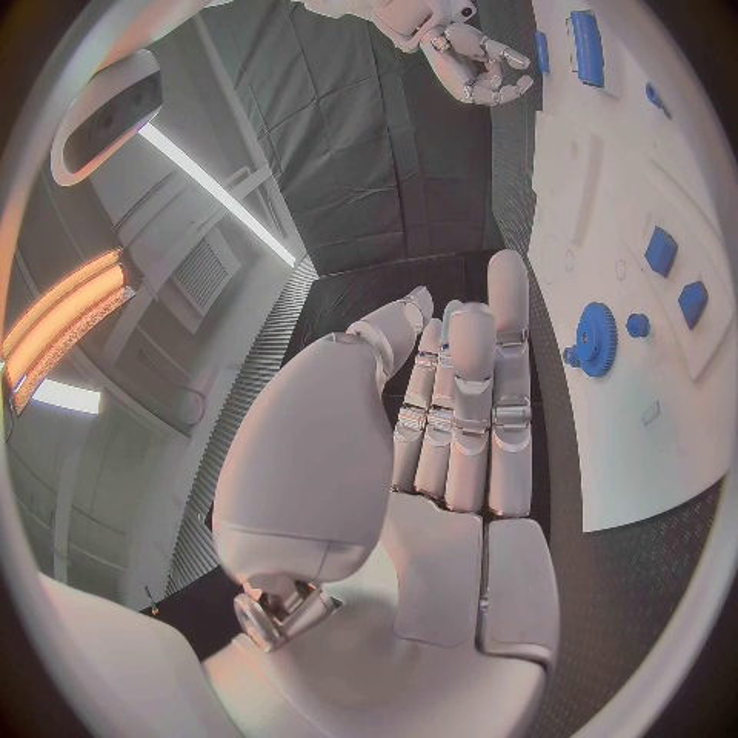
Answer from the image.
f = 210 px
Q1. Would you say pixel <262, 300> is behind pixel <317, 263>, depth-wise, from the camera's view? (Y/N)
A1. Y.

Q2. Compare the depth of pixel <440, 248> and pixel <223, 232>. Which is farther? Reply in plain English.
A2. Comparing pixel <223, 232> and pixel <440, 248>, the more distant object is pixel <223, 232>.

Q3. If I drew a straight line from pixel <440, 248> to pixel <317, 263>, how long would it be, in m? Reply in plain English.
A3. A straight line from pixel <440, 248> to pixel <317, 263> would be 0.9 meters long.

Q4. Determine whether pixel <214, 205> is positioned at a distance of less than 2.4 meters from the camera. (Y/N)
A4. Y.

